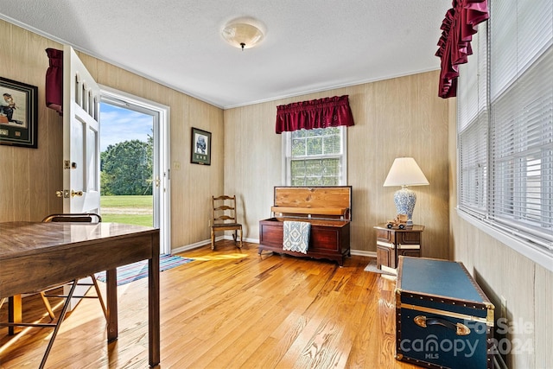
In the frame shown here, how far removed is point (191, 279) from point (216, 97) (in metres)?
2.89

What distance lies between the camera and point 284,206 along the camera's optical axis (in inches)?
156

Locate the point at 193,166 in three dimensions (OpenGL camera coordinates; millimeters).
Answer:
(-1347, 296, -4156)

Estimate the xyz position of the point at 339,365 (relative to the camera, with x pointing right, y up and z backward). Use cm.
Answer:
(35, -100, -140)

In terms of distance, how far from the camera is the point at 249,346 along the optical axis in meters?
1.57

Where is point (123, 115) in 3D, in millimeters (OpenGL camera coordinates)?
(-1999, 901, -3320)

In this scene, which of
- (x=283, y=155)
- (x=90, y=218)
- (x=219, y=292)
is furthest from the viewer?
(x=283, y=155)

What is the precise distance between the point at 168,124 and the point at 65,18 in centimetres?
161

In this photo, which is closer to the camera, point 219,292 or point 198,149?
point 219,292

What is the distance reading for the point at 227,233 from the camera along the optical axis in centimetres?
475

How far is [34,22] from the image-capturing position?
2260 millimetres

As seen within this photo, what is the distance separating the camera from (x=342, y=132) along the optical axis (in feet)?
12.3

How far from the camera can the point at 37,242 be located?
104 cm

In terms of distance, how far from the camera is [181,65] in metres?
3.09

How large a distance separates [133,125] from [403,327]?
369cm

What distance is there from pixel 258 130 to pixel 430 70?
2590mm

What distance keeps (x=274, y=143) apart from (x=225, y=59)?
5.30 feet

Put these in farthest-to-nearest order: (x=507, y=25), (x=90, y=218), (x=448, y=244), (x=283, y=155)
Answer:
(x=283, y=155) → (x=448, y=244) → (x=90, y=218) → (x=507, y=25)

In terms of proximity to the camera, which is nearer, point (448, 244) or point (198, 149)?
point (448, 244)

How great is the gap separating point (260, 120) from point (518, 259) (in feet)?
12.5

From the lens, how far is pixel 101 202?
10.0 feet

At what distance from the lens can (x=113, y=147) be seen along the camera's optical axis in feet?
10.6

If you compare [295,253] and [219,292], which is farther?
[295,253]
